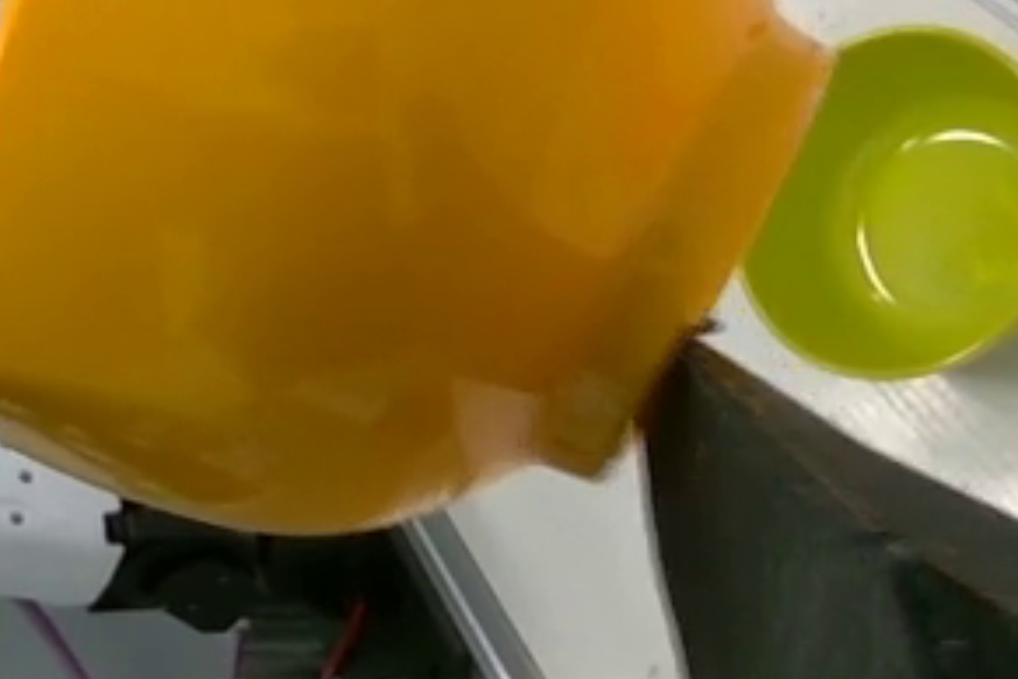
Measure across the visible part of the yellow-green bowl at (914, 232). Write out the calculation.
Real size: about 11.1 cm
Opposite edges: (854, 371), (998, 49)
Apparent size = sqrt((998 - 854)^2 + (371 - 49)^2) = 353 px
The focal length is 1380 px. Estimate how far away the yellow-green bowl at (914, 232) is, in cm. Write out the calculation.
Distance from the camera = focal length * real size / apparent size = 1380 * 11.1 / 353 = 43.4 cm
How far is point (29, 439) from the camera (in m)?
0.131
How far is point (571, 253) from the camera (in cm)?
12.3
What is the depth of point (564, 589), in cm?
56.5
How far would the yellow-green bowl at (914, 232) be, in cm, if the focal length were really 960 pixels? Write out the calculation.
Distance from the camera = focal length * real size / apparent size = 960 * 11.1 / 353 = 30.2 cm
